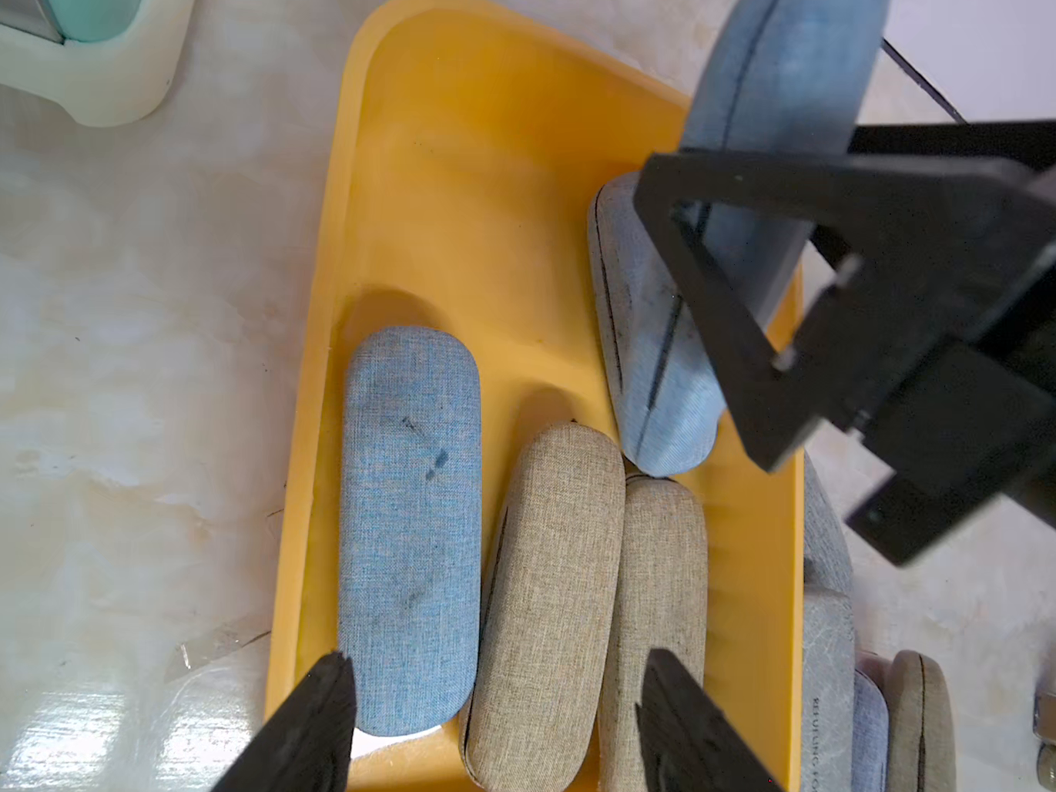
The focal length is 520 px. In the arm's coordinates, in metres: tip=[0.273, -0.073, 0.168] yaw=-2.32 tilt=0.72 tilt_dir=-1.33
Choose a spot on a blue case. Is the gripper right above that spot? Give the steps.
Blue case: pixel (408, 527)
Spot straight below the gripper: (354, 569)
Offset right in the image ≈ 0.020 m
Offset up in the image ≈ 0.015 m
Image right, in the arm's axes = (cos(yaw), sin(yaw)) = (cos(-2.32), sin(-2.32)) = (-0.681, -0.732)
Image up, in the arm's axes = (-sin(yaw), cos(yaw)) = (0.732, -0.681)
Move = offset right * image right + offset up * image up = 0.020 * (-0.681, -0.732) + 0.015 * (0.732, -0.681) = (-0.003, -0.025) m
Goal = tip + move = (0.273, -0.073) + (-0.003, -0.025) = (0.270, -0.098) m
Distance to move = sqrt((-0.003)^2 + (-0.025)^2) = 0.025 m
Lined up (within 0.02 m)? 0.025 >= 0.02, so no
